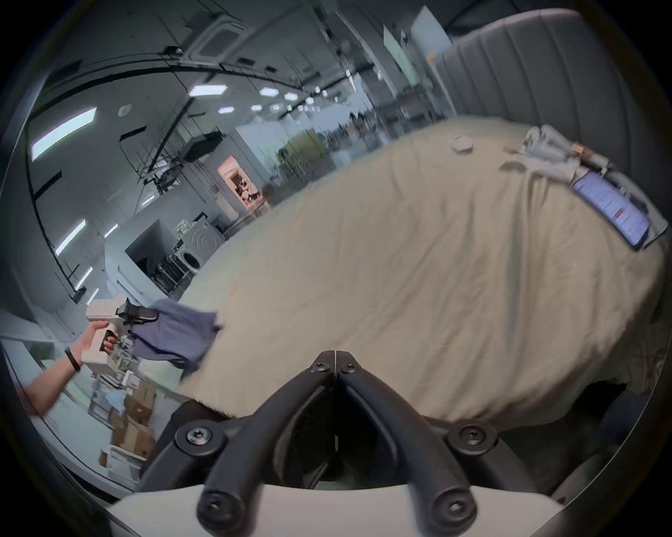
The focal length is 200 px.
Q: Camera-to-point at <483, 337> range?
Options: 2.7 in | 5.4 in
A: 5.4 in
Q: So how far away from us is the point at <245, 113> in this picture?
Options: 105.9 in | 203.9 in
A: 203.9 in
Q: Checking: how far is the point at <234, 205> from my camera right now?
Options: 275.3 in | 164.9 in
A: 275.3 in
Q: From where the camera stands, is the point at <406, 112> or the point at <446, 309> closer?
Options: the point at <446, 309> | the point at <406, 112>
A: the point at <446, 309>
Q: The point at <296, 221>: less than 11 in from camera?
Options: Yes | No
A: No
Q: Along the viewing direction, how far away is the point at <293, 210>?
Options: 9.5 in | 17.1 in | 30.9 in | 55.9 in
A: 30.9 in
